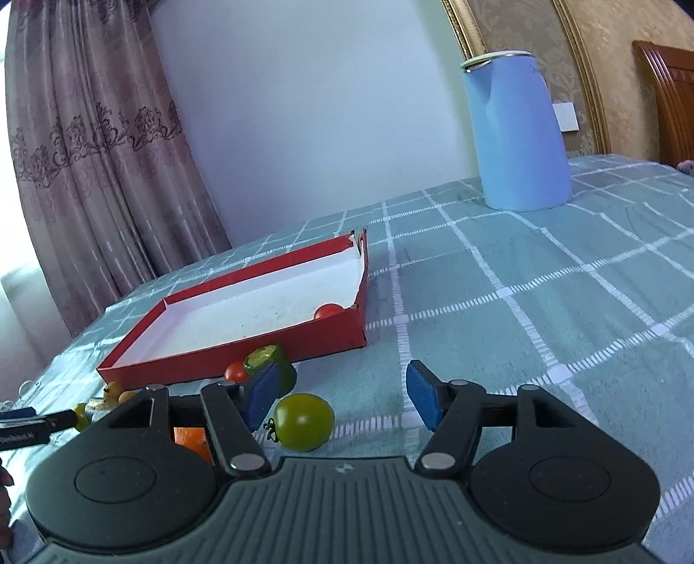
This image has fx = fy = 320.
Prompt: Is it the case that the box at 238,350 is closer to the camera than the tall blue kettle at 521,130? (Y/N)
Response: Y

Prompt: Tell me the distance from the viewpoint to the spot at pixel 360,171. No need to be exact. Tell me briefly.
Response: Roughly 1.14m from the viewpoint.

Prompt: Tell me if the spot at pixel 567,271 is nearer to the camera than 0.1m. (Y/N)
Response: N

